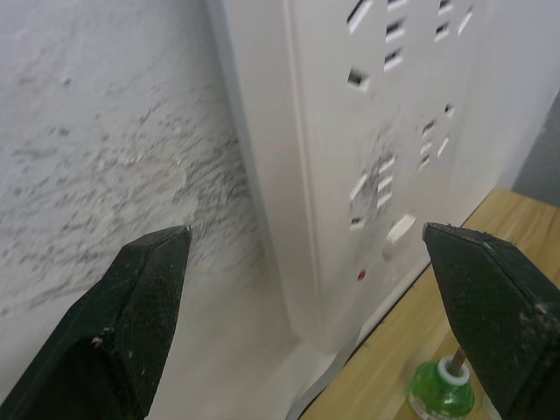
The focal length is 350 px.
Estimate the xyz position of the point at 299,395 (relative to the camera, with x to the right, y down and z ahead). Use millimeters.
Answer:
(14, 146, 269)

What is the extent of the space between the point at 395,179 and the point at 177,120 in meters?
0.080

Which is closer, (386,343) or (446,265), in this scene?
(446,265)

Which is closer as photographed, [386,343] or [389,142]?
[389,142]

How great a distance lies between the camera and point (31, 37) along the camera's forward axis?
0.065 m

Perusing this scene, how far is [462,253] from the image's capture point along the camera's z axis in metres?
0.081

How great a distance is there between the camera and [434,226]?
9.9 centimetres

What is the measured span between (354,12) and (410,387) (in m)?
0.276

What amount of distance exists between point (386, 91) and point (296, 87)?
0.037m

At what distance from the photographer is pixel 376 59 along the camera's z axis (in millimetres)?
89

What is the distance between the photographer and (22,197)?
0.248 feet

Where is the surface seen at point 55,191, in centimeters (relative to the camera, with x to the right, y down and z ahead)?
(-5.3, -0.4, 8.0)

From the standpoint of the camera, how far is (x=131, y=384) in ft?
0.207

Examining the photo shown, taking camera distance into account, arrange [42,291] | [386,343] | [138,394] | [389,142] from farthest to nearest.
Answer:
[386,343] > [389,142] > [42,291] > [138,394]

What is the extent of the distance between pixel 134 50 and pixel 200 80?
0.018m

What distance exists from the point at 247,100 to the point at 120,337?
5.9cm

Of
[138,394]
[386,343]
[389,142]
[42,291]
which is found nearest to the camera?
[138,394]

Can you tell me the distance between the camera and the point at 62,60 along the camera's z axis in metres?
0.070

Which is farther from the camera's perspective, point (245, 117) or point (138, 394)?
point (245, 117)

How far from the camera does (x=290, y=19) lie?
0.214 ft

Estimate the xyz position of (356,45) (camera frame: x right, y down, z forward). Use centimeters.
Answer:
(1.8, -3.8, 8.1)

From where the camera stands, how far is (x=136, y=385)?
6.4cm

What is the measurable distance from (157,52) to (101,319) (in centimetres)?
6.0
